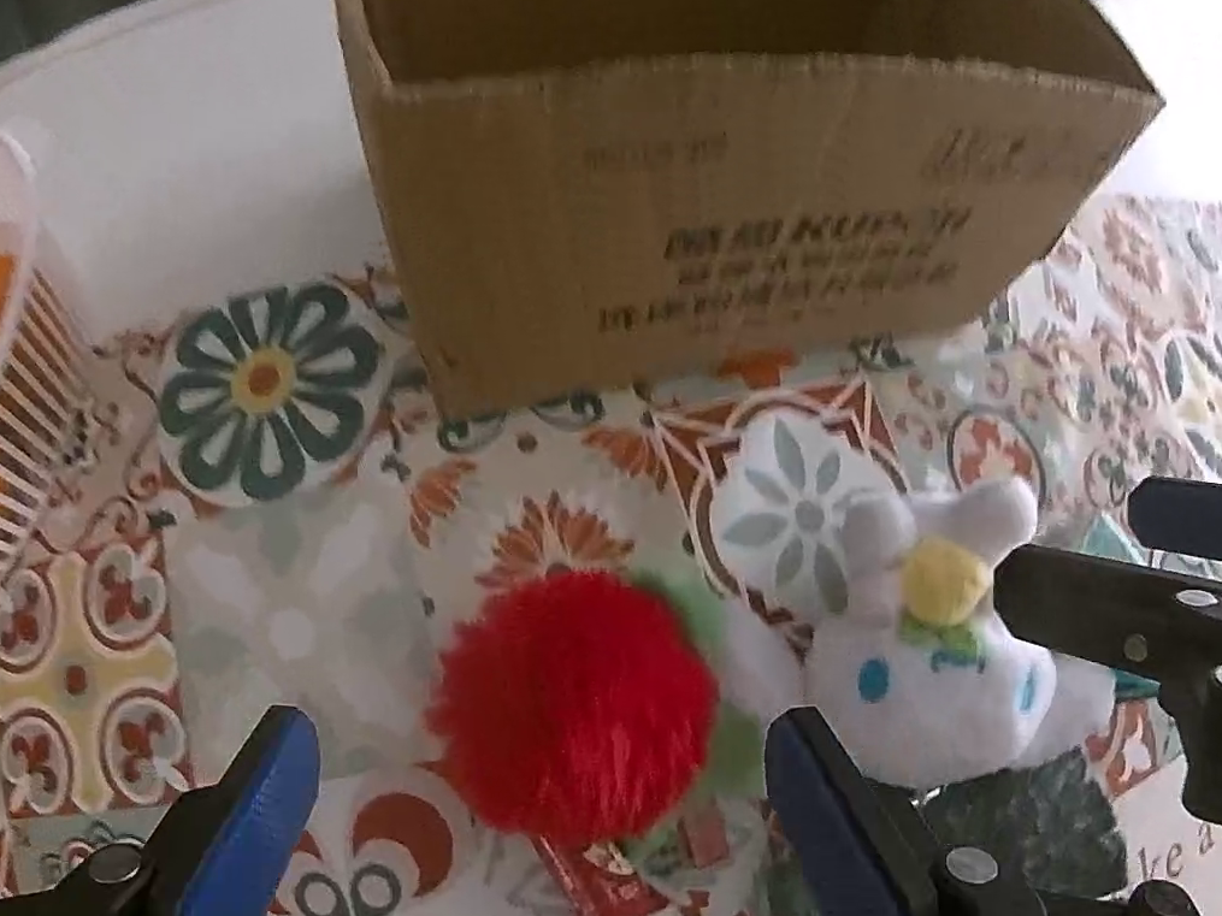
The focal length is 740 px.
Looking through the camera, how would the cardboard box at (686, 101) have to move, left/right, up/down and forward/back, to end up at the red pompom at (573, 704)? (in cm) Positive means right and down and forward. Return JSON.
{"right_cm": -2.2, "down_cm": 13.0, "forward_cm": 4.3}
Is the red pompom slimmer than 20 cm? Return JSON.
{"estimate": true}
